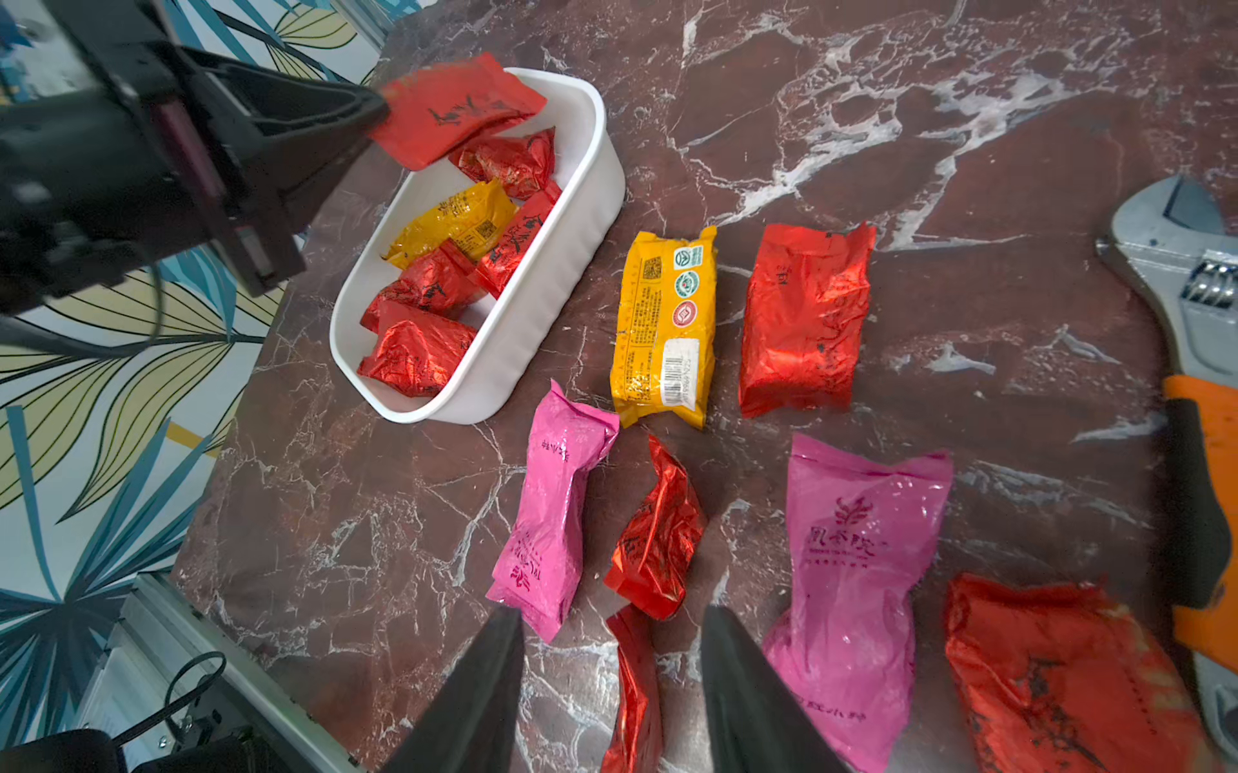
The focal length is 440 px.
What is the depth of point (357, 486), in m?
0.374
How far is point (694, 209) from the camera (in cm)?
30.0
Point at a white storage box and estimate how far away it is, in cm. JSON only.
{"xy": [513, 320], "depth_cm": 27.9}
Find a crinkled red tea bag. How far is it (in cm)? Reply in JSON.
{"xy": [423, 342], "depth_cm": 30.6}
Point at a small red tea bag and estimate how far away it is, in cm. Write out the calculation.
Position in the image: (655, 549)
Edges: (638, 607), (682, 467)
Span in the image = √((682 - 638)² + (607 - 467)²) = 147 px
Physical span ≈ 7.6 cm
Distance = focal length · physical span / span in the image = 440 · 7.6 / 147 = 22.7 cm
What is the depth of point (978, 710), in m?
0.158
